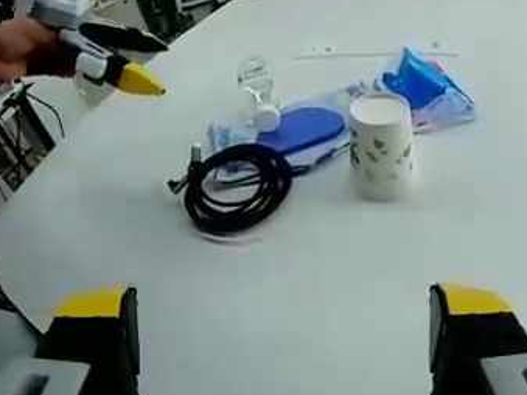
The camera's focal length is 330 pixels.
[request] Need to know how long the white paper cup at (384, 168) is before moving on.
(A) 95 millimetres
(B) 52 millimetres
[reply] A
